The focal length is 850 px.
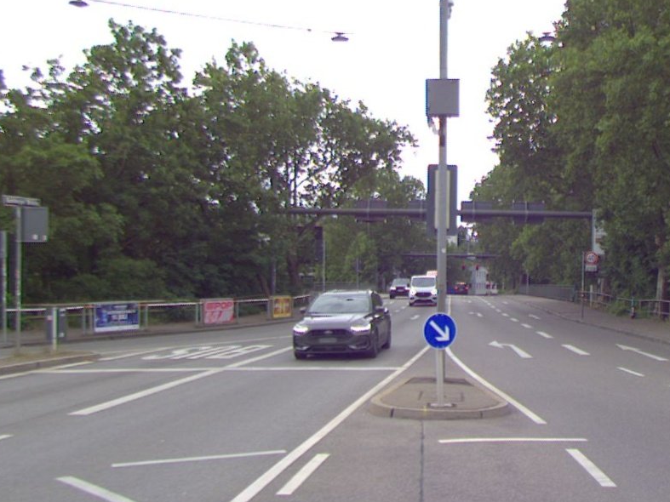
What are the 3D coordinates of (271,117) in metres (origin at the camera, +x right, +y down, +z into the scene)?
(-3.14, -6.56, 44.63)

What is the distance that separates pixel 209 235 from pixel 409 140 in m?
13.5

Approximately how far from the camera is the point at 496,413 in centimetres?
941

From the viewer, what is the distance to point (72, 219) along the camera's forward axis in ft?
99.3

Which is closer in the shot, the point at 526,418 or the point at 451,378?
the point at 526,418

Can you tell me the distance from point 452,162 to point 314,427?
529 centimetres

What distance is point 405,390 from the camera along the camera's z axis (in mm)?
10522

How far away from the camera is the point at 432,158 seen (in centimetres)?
1264

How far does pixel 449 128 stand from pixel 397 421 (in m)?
4.96

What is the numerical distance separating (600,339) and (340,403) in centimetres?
1421

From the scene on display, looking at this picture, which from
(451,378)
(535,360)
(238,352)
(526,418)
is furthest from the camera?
(238,352)

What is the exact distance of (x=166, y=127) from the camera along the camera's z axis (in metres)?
42.3

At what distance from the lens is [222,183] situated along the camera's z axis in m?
41.1

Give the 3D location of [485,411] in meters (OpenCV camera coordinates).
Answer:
(1.73, 1.76, 9.48)

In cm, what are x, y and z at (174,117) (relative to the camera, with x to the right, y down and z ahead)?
(-684, -554, 3849)

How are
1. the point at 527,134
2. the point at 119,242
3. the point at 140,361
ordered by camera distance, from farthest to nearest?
the point at 527,134 > the point at 119,242 > the point at 140,361

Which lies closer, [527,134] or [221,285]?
[221,285]

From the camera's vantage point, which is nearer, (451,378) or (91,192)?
(451,378)

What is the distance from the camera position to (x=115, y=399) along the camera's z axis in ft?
37.9

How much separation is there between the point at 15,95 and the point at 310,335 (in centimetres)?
1810

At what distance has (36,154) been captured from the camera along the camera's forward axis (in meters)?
29.1

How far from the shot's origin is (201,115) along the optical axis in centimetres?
4095

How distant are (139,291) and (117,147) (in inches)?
221
